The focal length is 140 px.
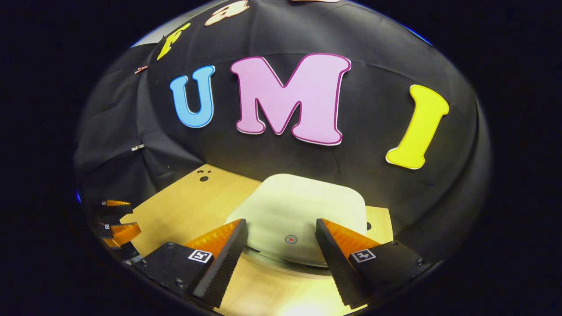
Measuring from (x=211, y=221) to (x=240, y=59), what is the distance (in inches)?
25.43

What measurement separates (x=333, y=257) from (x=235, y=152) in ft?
1.884

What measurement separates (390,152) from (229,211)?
1.986ft

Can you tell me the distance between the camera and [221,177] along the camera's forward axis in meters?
0.717

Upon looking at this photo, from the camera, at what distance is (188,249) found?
0.062 metres

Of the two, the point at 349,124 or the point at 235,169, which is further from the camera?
the point at 235,169

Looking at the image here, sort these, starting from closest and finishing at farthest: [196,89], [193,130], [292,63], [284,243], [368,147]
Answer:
[284,243] → [292,63] → [368,147] → [196,89] → [193,130]

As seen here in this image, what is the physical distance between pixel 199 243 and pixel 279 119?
15.45 inches

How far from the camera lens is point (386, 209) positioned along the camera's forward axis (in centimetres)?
46.5

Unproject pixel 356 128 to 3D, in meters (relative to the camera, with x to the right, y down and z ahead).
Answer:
(0.200, -0.102, 0.328)

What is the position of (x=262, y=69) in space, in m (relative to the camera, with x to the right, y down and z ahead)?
(-0.053, -0.299, 0.314)

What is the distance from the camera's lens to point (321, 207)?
8.08 inches

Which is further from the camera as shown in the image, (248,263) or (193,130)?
(193,130)

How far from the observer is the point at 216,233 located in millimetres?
103

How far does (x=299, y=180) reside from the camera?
0.909 feet

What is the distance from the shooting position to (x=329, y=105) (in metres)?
0.320

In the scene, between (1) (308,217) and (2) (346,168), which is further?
(2) (346,168)

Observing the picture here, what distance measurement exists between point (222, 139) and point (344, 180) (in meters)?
0.519

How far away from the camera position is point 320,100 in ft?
1.046

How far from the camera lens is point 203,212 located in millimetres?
475

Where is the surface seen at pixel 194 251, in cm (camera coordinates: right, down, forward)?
(-5.8, 6.8, 6.1)

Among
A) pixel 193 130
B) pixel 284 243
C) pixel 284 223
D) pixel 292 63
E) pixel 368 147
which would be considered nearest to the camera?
pixel 284 243

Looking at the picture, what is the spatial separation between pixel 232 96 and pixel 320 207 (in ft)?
1.467
